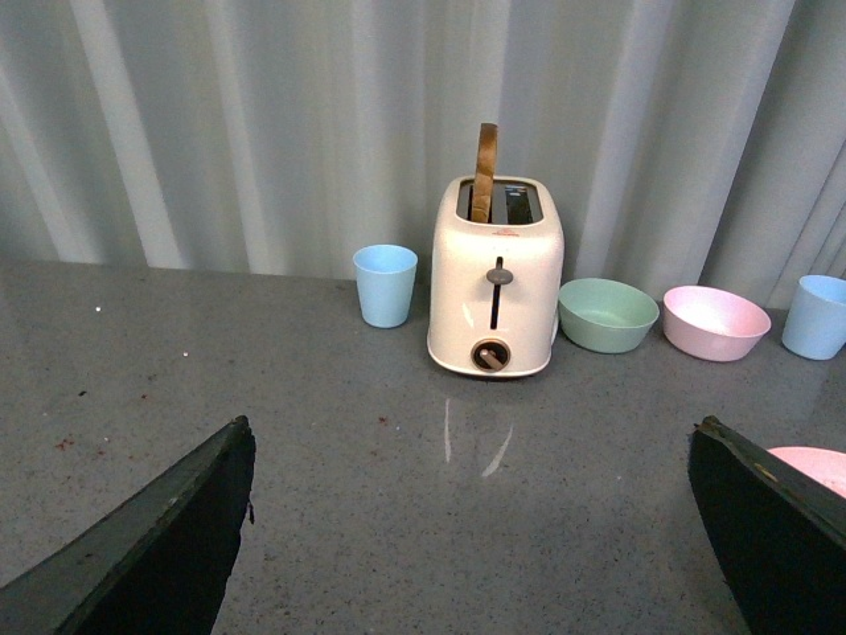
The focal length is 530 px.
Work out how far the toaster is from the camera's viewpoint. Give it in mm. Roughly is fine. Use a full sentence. The toaster has a depth from the camera of 490 millimetres.
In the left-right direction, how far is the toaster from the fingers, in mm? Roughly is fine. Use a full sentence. The off-center distance of the toaster from the gripper centerline is 59 millimetres to the right.
